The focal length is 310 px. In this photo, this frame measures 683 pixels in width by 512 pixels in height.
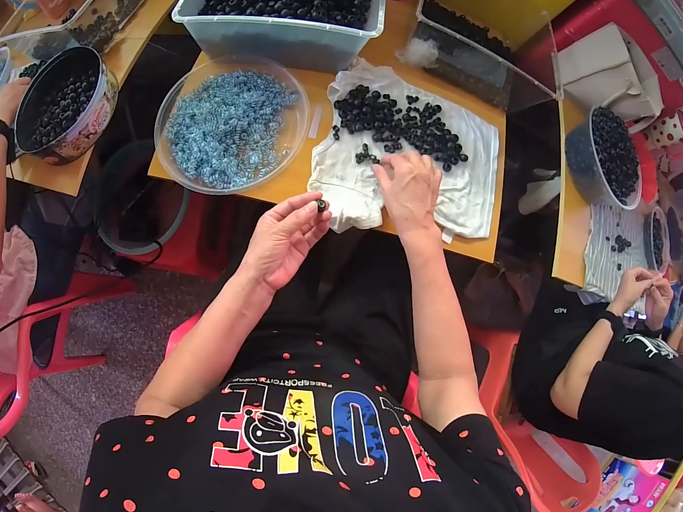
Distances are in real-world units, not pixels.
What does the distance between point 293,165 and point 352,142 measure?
0.10 metres

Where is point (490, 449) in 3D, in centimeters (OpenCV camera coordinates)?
(14.9, 19.4, 24.2)

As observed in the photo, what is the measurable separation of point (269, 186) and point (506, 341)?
2.516ft

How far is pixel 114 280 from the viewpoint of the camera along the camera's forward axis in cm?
83.4

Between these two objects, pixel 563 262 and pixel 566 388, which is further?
pixel 563 262

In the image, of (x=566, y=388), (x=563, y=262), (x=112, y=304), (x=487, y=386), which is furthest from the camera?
(x=112, y=304)

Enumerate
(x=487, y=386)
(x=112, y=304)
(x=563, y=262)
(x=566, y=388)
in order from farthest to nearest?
(x=112, y=304) > (x=487, y=386) > (x=563, y=262) > (x=566, y=388)

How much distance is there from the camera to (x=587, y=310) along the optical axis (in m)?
0.59

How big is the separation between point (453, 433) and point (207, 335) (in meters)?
0.30

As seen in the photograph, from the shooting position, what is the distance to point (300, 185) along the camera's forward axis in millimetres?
452

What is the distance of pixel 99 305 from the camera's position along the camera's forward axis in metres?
0.83

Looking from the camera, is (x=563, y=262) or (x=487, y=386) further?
(x=487, y=386)

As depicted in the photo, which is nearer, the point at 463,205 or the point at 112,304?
the point at 463,205

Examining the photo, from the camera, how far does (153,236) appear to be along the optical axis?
0.59 m

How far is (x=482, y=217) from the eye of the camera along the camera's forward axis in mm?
508

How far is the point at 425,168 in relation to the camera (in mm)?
410

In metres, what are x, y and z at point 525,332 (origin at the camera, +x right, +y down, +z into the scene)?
(0.460, 0.191, 0.666)

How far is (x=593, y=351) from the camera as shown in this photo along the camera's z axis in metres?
0.43

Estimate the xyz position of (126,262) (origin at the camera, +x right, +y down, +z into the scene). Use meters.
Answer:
(-0.700, 0.018, 0.843)

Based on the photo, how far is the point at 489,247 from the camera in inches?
20.13

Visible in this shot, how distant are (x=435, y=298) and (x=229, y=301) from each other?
25.5cm

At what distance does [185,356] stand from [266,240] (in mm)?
174

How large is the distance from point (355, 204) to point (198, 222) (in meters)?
0.38
